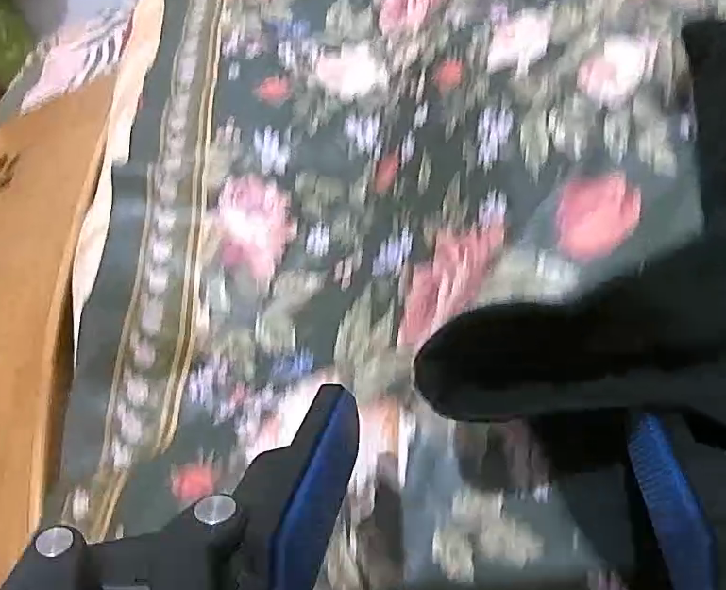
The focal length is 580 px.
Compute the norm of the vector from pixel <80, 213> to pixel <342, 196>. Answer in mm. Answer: roughly 238 mm
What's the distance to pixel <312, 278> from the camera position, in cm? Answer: roughly 31.1 cm
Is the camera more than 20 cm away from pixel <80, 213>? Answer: yes
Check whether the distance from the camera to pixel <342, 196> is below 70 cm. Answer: yes
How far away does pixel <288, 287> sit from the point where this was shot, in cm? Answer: roughly 31.1 cm
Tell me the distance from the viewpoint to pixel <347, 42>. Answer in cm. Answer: roughly 39.9 cm
